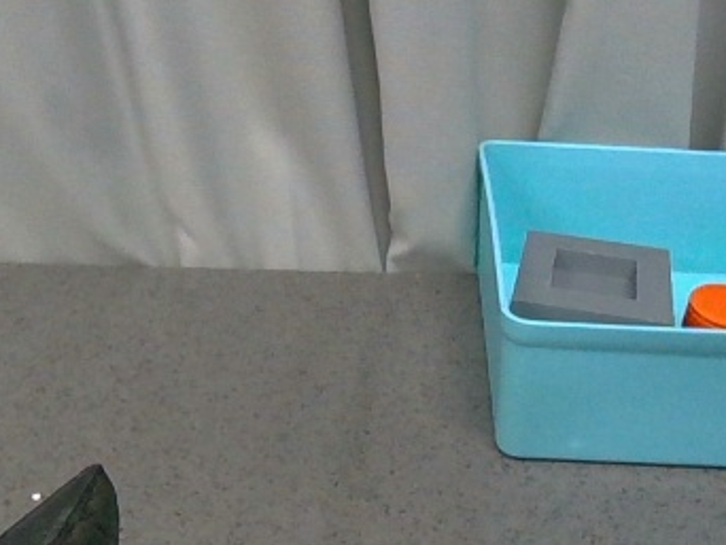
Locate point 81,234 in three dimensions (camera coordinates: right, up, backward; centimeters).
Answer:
(-21.5, 2.9, -65.8)

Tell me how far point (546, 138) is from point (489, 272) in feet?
0.527

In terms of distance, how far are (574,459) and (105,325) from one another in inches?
13.11

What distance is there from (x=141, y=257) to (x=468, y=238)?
254 millimetres

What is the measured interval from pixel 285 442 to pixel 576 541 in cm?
17.4

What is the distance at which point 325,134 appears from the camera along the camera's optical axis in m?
0.608

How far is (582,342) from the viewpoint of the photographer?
0.426 m

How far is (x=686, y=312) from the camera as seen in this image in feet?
1.771

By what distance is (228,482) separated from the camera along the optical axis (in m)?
0.465

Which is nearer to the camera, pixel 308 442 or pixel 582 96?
pixel 308 442

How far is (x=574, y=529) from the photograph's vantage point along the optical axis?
43.7 centimetres

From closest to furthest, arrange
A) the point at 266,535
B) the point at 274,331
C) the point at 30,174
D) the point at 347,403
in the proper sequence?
1. the point at 266,535
2. the point at 347,403
3. the point at 274,331
4. the point at 30,174

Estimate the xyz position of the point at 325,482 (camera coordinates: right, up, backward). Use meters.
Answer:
(-0.020, -0.117, -0.465)

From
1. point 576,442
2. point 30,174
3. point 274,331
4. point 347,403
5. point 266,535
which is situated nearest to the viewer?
point 266,535

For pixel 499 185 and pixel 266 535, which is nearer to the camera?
pixel 266 535

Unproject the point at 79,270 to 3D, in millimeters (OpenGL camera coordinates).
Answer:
(-220, 1, -666)

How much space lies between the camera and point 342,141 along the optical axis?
2.001ft

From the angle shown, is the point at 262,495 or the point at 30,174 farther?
the point at 30,174

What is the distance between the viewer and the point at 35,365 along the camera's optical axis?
21.96 inches

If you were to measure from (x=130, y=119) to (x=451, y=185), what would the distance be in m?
0.236

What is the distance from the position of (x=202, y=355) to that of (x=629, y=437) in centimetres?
27.9

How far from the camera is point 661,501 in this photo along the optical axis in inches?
17.89

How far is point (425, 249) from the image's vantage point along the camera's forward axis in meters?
0.642
